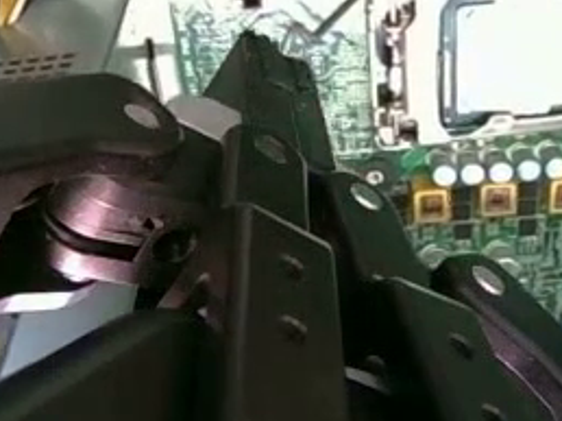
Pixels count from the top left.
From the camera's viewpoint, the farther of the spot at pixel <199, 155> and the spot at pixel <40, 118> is the spot at pixel <199, 155>.
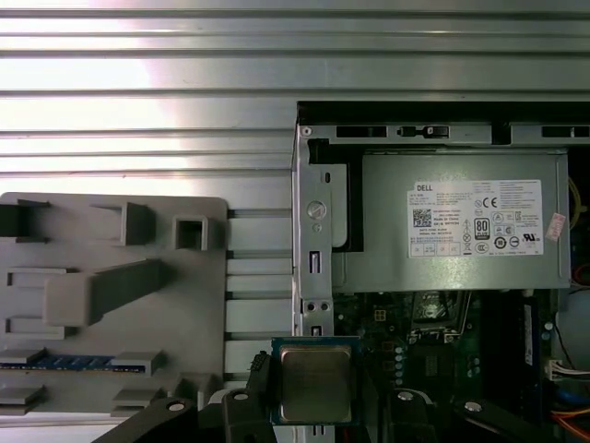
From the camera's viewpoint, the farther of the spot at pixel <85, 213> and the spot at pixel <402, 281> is the spot at pixel <85, 213>.
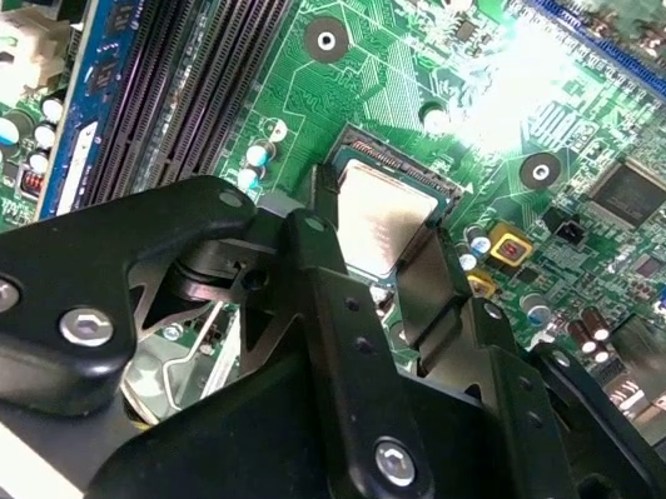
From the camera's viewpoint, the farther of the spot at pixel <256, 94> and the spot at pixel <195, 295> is the spot at pixel <256, 94>.
